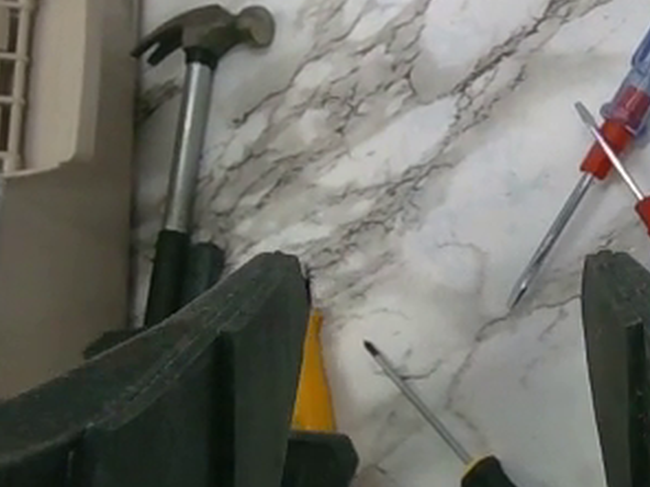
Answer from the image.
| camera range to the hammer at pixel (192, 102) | 17.8 inches |
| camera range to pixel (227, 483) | 4.3 inches |
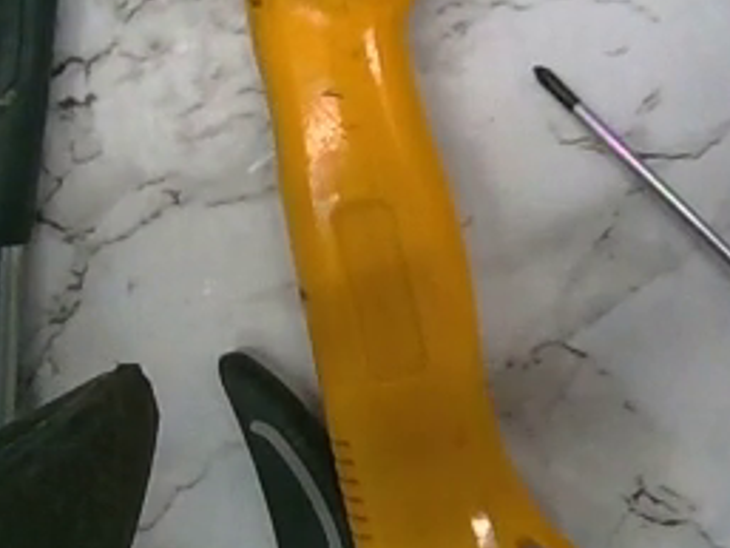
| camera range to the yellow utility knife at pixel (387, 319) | 7.5 inches |
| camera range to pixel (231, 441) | 8.6 inches |
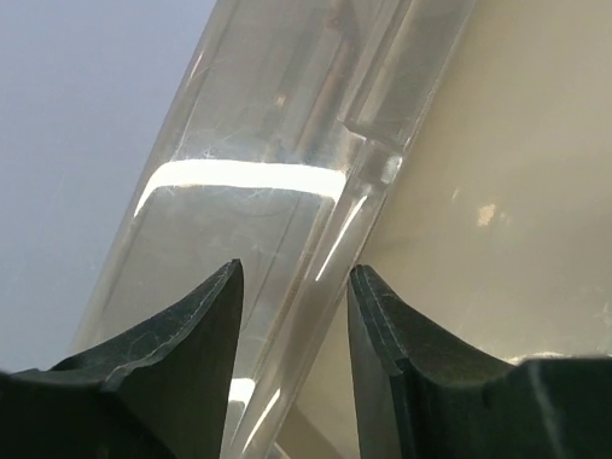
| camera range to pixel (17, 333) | 16.7 inches |
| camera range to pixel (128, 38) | 21.2 inches |
